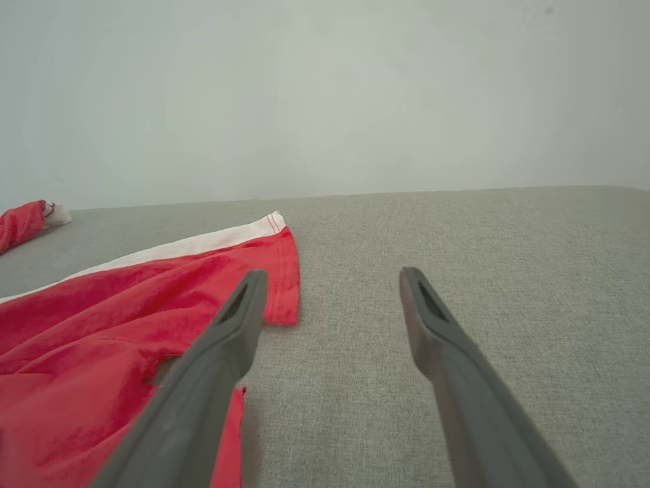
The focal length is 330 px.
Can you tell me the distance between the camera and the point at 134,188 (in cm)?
73.1

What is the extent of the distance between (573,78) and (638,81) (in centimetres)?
9.9

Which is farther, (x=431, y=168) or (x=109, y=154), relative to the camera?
(x=109, y=154)

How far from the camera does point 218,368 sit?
0.252ft

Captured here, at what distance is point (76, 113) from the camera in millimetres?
667

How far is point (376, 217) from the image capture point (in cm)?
37.6

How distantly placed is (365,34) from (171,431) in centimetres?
58.4

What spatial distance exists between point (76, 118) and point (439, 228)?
0.74 metres

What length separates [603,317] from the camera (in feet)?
0.70

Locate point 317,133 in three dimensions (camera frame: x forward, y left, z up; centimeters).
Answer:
(60.3, 1.4, 19.9)

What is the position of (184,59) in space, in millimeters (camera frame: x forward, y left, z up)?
(579, 242, 317)

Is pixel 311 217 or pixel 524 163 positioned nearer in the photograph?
pixel 311 217

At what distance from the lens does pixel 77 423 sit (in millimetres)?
168

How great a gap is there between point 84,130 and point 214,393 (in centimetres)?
80.7

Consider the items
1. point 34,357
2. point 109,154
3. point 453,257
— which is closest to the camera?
point 34,357

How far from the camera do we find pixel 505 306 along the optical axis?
23.3 centimetres

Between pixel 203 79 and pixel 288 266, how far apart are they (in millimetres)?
461

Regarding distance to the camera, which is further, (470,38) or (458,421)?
(470,38)

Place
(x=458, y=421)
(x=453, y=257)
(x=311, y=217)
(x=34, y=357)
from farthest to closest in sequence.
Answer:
(x=311, y=217) > (x=453, y=257) > (x=34, y=357) > (x=458, y=421)

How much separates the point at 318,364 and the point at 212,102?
55.1 cm

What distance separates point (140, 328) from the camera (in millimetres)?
235

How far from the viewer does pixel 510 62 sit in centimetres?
49.4

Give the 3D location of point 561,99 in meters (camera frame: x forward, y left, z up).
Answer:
(0.505, -0.380, 0.233)
